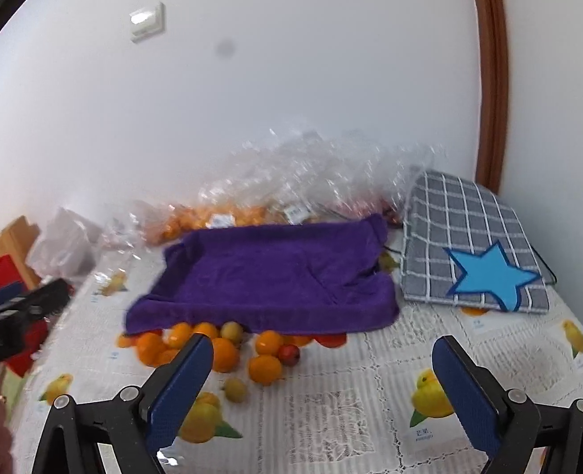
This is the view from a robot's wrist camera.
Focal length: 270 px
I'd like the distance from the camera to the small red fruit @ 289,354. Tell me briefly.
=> That's 271 mm.
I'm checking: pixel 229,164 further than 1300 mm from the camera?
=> no
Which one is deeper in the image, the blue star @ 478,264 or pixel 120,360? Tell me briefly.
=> The blue star @ 478,264, it's more distant.
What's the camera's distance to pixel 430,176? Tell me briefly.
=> Looks like 494 mm.
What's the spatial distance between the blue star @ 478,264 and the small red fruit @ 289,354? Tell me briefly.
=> About 306 mm, straight-line.
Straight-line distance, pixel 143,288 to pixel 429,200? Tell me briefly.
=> I get 538 mm.
